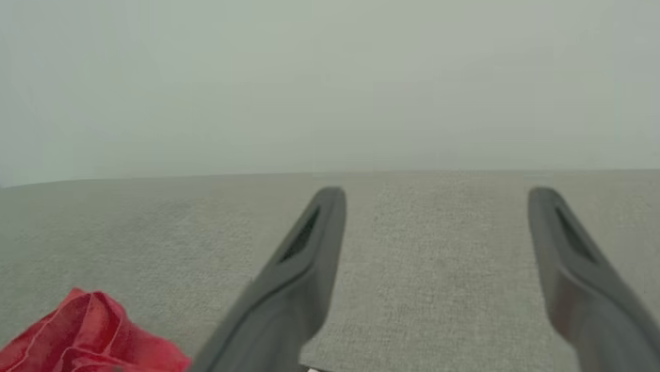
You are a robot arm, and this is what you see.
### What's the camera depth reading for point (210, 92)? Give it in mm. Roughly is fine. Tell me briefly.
Approximately 777 millimetres.

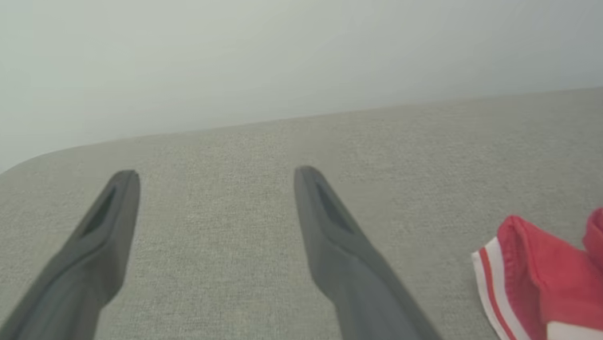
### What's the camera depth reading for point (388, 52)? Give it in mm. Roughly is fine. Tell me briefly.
Approximately 638 millimetres.

